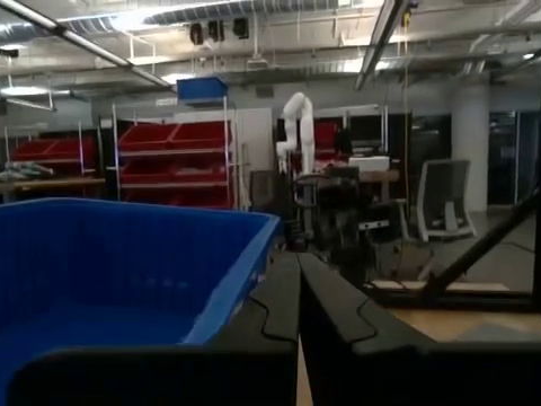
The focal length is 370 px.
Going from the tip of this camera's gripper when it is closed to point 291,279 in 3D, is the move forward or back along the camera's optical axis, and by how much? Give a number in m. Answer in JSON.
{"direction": "back", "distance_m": 0.024}

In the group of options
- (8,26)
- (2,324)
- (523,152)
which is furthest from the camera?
(523,152)

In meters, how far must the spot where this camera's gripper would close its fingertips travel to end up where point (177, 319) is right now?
0.577

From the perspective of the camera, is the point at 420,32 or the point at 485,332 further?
the point at 420,32

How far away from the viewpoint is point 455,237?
3249 millimetres

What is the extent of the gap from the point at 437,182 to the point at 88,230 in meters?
3.099

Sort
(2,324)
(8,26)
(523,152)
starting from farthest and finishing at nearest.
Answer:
(523,152), (8,26), (2,324)

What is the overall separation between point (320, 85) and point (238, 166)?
2740 mm

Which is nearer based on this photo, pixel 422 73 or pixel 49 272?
pixel 49 272

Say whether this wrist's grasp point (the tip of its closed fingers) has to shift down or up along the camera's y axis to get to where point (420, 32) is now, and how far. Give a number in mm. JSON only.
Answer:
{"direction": "up", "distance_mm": 2219}

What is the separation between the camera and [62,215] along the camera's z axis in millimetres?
648

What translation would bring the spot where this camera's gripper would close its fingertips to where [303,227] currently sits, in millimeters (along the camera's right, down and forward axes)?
(49, 23, 538)

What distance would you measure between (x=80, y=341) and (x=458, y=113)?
20.313 feet

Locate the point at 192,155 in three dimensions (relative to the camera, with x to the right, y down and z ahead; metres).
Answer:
(-0.770, -0.472, 3.597)

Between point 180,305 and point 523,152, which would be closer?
point 180,305

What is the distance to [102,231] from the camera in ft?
2.210

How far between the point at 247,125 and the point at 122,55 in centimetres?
195.4

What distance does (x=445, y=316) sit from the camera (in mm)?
689

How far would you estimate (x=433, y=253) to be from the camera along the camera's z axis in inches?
135.54

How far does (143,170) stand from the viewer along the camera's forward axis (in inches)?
142.17

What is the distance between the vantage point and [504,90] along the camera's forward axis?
18.445 ft

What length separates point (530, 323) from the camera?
0.654 meters

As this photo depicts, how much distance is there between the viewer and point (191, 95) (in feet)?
13.395

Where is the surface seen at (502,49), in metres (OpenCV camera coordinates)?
(3.441, -2.287, 5.401)

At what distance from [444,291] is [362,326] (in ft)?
2.666

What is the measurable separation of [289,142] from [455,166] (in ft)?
5.020

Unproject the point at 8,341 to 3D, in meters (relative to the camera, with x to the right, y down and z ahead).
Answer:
(-0.378, 0.199, 0.518)
